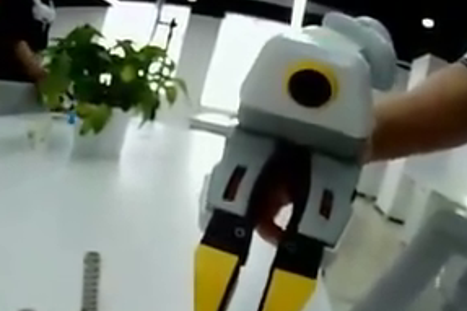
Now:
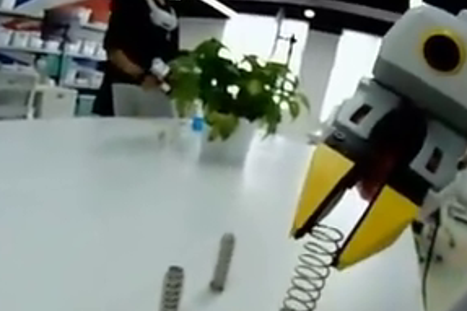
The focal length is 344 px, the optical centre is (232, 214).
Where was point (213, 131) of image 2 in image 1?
[85, 124]
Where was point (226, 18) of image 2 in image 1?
[108, 6]
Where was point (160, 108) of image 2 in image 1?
[33, 104]
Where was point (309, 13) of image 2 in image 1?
out of view
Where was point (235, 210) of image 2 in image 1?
[110, 212]
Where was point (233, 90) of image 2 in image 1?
[106, 78]
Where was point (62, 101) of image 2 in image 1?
out of view
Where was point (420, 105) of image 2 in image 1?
moved
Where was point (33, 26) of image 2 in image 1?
out of view
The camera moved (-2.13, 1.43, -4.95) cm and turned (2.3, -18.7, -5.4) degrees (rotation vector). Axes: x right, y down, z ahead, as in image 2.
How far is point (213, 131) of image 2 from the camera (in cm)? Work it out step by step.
Same point in image 1: (85, 124)
Lens distortion: too large to triangulate
Depth by eye ≈ 86.0 cm
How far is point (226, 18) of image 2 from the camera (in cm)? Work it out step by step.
Same point in image 1: (108, 6)
Lens distortion: too large to triangulate
Depth by eye ≈ 522.5 cm
